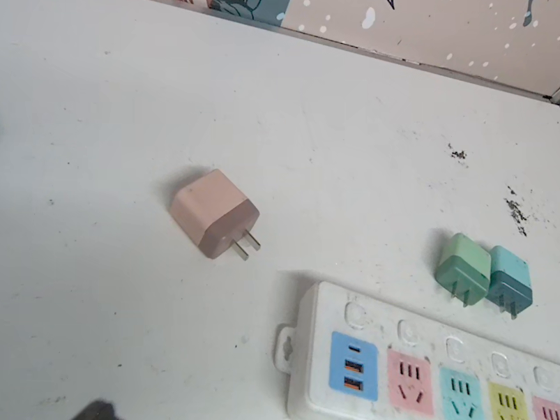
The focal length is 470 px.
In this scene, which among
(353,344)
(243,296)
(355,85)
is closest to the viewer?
(353,344)

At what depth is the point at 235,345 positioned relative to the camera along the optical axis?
312 millimetres

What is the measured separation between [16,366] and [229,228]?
0.427 feet

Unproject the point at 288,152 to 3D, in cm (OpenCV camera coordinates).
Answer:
(1.0, -5.0, 42.4)

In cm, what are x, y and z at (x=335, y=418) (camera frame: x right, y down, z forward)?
(3.4, 11.0, 28.3)

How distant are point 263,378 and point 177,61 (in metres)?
0.27

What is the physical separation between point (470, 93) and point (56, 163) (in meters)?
0.53

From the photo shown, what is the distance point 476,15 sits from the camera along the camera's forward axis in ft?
2.01

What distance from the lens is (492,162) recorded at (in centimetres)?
55.8

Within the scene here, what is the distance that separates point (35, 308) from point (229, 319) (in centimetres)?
10.8

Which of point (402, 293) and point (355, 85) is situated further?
point (355, 85)

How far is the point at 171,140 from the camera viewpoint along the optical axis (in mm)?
378

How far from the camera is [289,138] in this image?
432mm

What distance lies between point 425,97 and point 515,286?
0.26 meters

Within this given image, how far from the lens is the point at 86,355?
27.9cm

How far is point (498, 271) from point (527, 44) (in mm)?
440

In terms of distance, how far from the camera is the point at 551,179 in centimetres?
59.8

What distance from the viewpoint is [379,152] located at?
476mm

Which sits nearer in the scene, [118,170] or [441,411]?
[441,411]

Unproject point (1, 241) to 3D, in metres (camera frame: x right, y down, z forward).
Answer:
(-0.154, 0.014, 0.293)

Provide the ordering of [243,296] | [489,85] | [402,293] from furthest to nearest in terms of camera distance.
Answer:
[489,85] → [402,293] → [243,296]

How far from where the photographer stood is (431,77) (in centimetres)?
61.1
